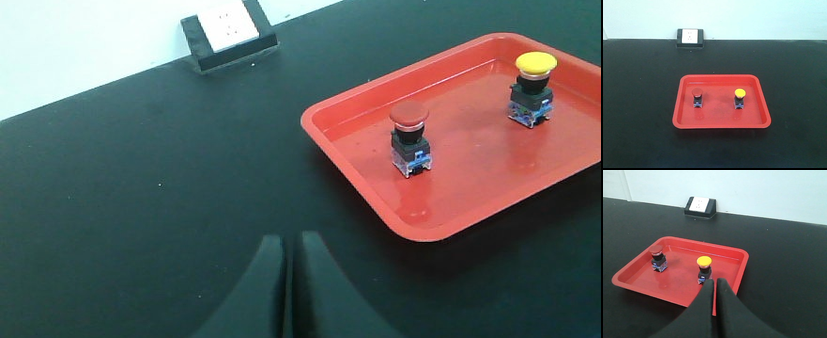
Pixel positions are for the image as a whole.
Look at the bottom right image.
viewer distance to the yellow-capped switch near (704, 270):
44.7 centimetres
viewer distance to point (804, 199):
75.2 centimetres
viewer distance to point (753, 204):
84.1 centimetres
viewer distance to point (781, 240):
66.9 centimetres
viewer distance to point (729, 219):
84.4 centimetres
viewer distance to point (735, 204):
87.3 centimetres
